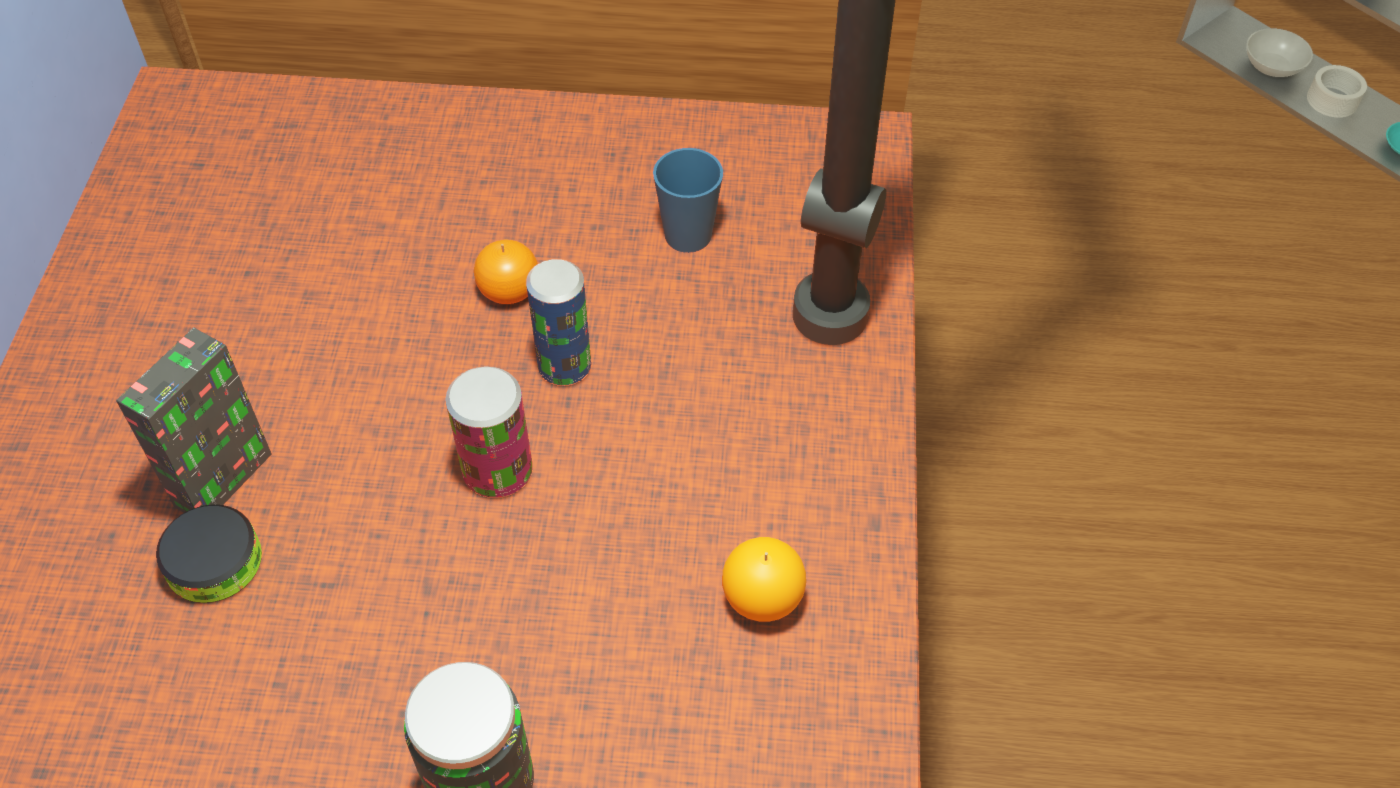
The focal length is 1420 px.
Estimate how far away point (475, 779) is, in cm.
104.3
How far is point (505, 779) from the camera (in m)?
1.07
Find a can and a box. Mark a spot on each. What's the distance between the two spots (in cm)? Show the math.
Can: at (490, 431), depth ~ 122.9 cm
Box: at (196, 423), depth ~ 122.3 cm
Difference across the image ~ 25.3 cm
Depth difference = 122.9 - 122.3 = 0.6 cm
Distance = sqrt(difference across the image**2 + depth difference**2) = sqrt(25.3**2 + 0.6**2) = 25.3 cm
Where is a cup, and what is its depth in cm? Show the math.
Position in the image: (693, 211)
Edge pixels: (688, 148), (688, 252)
Size in the image = 252 - 148 = 104 px
True size ~ 10.8 cm
Distance = focal length * true size / size in the image = 1420 * 10.8 / 104 = 147.5 cm
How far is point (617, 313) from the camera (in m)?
1.45
